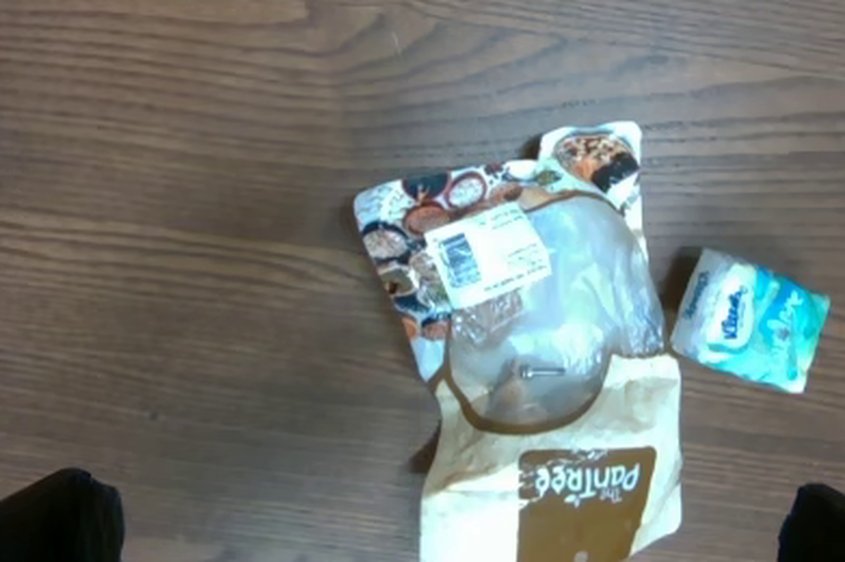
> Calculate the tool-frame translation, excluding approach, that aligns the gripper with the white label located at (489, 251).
The in-plane displacement from the gripper axis to the white label located at (489, 251) amounts to 0.019 m to the right and 0.062 m down.
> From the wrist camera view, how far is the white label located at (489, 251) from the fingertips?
Close to 0.226 m.
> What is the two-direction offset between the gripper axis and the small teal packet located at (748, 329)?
Move the gripper 0.143 m to the right and 0.101 m down.
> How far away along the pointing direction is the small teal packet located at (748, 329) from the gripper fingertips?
0.214 m ahead.
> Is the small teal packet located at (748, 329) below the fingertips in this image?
No.
